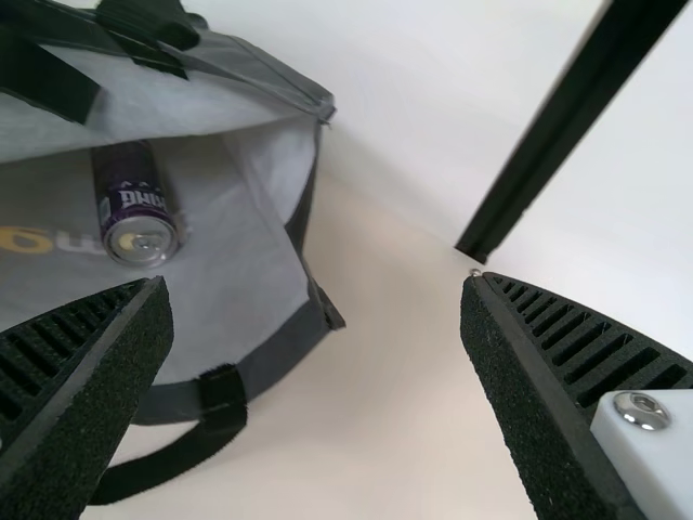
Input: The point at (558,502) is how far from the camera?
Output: 0.06 metres
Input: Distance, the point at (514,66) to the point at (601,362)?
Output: 0.32 metres
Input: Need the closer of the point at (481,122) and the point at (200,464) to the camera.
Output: The point at (200,464)
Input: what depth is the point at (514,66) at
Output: 0.34 metres
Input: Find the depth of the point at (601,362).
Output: 0.08 metres
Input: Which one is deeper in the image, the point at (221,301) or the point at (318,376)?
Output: The point at (318,376)
